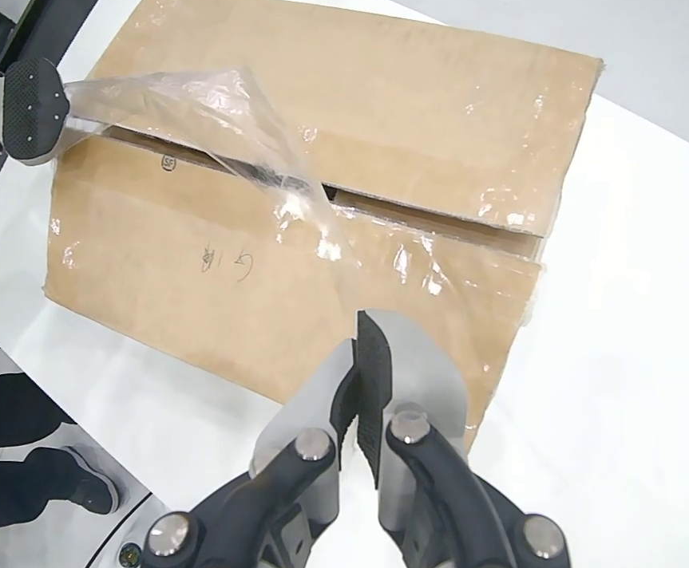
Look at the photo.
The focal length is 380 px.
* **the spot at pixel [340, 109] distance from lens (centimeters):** 23.4
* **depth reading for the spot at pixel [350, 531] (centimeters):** 35.9
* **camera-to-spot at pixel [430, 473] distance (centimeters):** 7.2
